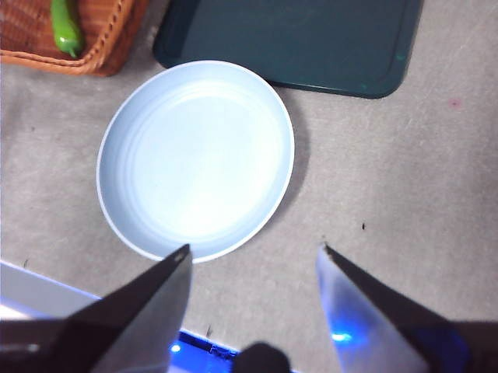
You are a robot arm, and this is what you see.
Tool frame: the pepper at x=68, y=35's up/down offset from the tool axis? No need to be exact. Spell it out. up eighty-seven millimetres
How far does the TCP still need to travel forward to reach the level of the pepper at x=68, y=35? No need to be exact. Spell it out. three hundred twenty millimetres
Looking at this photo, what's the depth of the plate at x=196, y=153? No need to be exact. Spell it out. three hundred fifty-five millimetres
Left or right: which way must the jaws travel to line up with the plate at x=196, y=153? left
